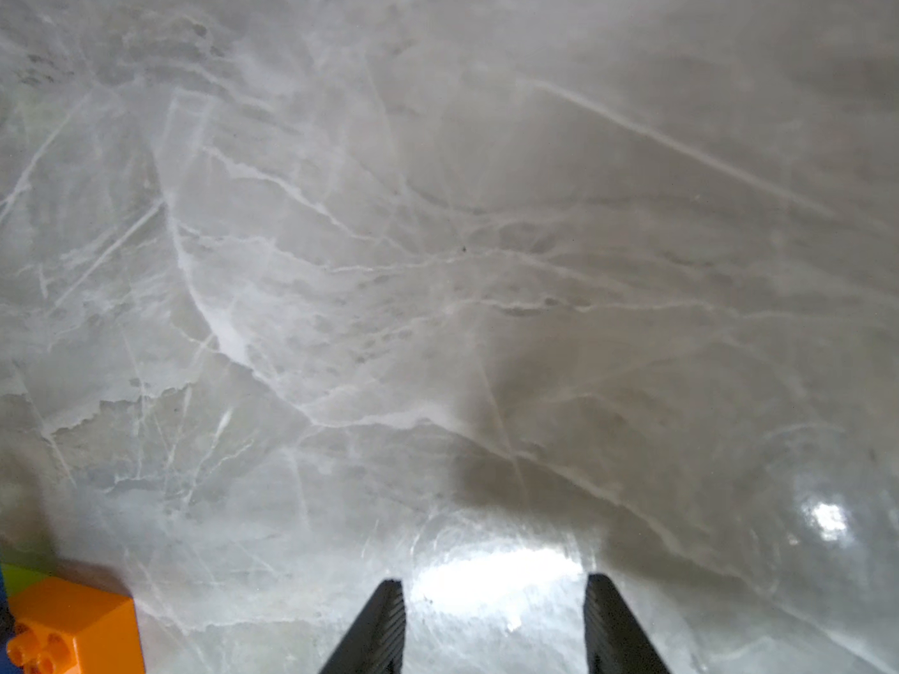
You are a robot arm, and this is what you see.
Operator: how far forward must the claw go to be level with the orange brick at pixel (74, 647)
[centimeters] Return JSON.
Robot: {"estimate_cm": 2.6}
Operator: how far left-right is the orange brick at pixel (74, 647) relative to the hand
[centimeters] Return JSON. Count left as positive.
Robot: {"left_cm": 13.9}
